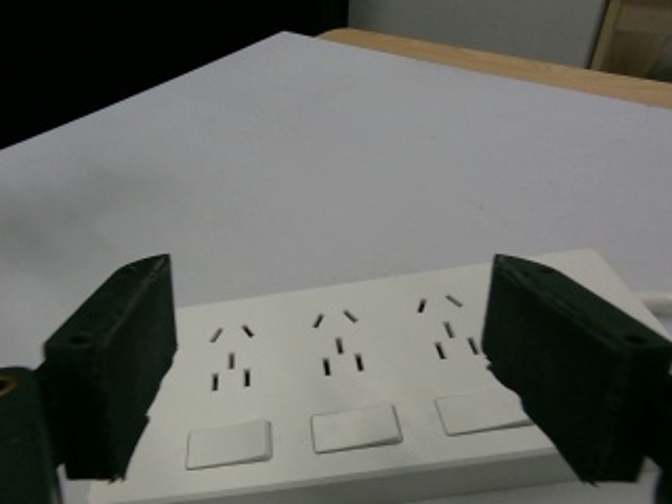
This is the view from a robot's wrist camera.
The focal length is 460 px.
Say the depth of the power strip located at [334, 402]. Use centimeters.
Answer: 16.4 cm.
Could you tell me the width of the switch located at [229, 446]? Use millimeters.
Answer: 12 mm.
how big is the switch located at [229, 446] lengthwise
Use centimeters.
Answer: 2.8 cm.
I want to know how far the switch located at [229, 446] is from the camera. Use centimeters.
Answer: 15.6 cm.
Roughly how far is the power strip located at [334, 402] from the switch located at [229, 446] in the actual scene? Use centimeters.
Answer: 4.0 cm.
